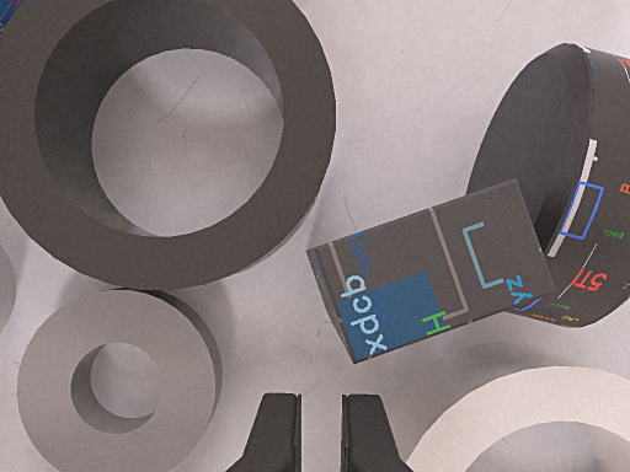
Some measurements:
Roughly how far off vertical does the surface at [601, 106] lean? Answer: 72 deg
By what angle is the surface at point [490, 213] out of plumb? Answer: 90 deg
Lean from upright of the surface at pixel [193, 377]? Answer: 90 deg
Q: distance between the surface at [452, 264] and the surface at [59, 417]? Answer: 6.0 inches
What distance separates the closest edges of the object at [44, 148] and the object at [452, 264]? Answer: 0.3 inches
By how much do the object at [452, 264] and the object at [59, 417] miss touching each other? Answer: 1.7 inches
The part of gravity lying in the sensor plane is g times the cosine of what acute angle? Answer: 87 deg
